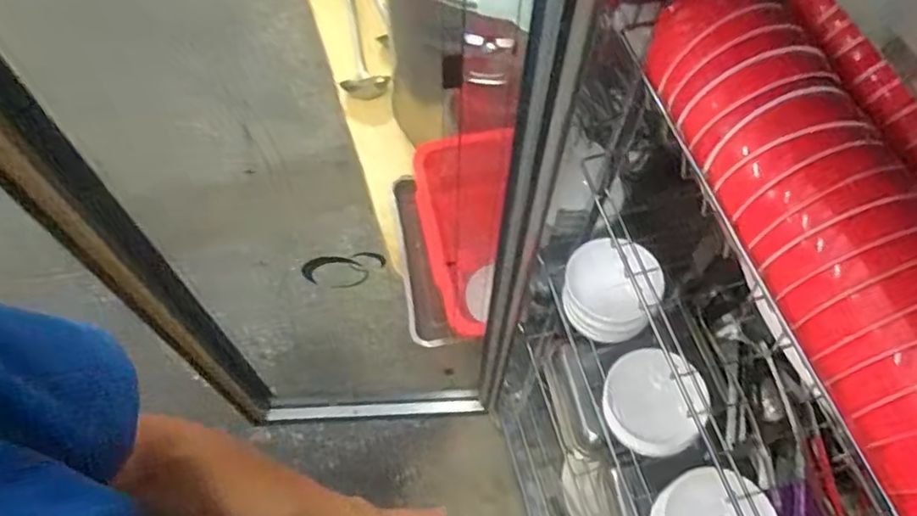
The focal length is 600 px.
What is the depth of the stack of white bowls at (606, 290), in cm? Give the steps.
Edges: (612, 238), (612, 343)
Physical size: about 14.5 cm
Apparent size = 343 - 238 = 105 px
Distance from the camera = focal length * physical size / apparent size = 600 * 14.5 / 105 = 82.9 cm
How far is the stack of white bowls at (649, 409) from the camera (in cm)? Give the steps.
Edges: (655, 348), (655, 458)
Physical size: about 14.0 cm
Apparent size = 458 - 348 = 110 px
Distance from the camera = focal length * physical size / apparent size = 600 * 14.0 / 110 = 76.4 cm
